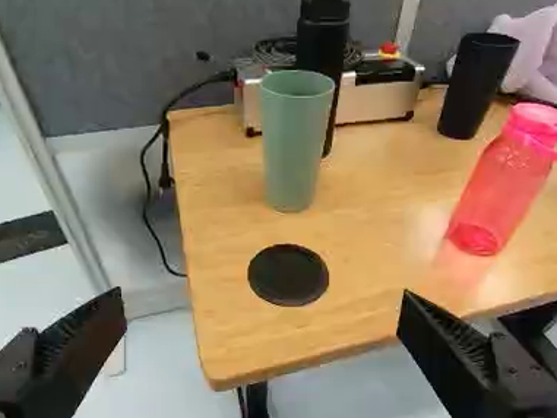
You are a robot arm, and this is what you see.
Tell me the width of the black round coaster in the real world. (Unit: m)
0.092 m
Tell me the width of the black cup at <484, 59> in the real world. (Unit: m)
0.078 m
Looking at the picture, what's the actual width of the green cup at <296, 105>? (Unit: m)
0.075 m
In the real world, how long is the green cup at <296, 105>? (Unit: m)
0.181 m
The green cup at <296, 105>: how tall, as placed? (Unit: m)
0.168 m
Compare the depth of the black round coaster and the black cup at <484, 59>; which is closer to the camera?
The black round coaster
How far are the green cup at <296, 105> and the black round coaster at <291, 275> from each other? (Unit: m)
0.189 m
